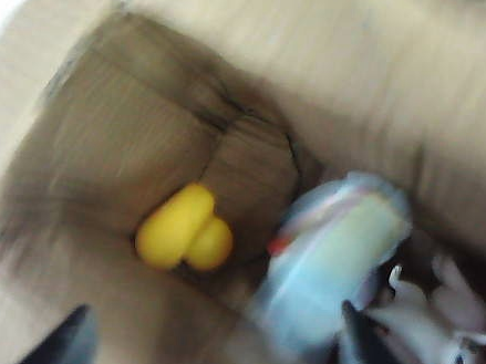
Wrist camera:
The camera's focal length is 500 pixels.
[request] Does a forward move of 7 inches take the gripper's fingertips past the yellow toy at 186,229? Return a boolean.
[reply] True
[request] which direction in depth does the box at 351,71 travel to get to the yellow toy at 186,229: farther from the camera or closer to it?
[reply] Farther.
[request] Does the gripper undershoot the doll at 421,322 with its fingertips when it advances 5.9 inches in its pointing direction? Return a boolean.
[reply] False
